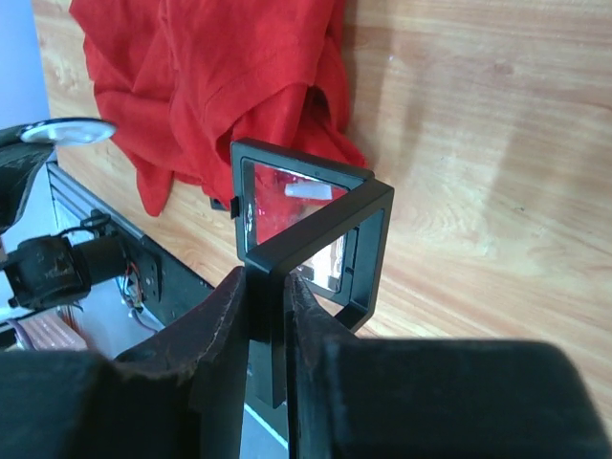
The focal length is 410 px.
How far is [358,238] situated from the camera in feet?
0.57

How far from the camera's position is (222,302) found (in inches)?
4.15

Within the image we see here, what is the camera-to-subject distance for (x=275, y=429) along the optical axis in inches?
16.28

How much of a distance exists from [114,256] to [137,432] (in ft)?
1.85

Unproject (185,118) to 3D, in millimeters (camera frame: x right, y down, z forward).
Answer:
(-88, -81, 294)

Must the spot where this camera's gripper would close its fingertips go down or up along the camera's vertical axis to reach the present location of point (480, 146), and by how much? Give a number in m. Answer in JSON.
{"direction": "up", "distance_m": 0.061}

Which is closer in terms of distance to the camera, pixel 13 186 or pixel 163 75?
pixel 13 186

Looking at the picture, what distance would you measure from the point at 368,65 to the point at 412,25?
0.03 meters

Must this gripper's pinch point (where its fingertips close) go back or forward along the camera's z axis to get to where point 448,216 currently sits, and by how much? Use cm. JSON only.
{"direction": "forward", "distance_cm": 9.7}

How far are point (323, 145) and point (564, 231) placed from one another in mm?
136

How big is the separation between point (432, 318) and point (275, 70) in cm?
18.4

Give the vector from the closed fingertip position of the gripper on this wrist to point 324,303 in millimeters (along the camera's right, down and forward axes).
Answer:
(23, 19, 54)

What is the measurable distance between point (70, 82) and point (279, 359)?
0.60m

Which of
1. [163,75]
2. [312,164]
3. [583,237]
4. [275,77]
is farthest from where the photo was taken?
[163,75]

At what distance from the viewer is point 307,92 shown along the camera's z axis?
0.836 ft

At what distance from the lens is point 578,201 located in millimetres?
201

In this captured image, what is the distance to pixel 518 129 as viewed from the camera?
209 mm

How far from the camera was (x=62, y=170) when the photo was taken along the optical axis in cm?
70.8

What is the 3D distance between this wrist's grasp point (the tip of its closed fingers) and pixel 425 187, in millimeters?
140

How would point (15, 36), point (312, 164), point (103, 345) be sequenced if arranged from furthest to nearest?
point (103, 345) > point (15, 36) > point (312, 164)

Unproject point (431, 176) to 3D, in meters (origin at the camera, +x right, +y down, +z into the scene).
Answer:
(0.074, -0.031, 0.247)

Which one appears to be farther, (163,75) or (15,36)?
(15,36)

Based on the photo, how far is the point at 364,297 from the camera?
0.608 ft

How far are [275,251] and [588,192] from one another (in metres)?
0.16

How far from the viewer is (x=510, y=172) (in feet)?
0.71

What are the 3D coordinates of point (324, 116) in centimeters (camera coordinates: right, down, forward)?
(1.1, -7.2, 25.9)

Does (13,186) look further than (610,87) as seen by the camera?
Yes
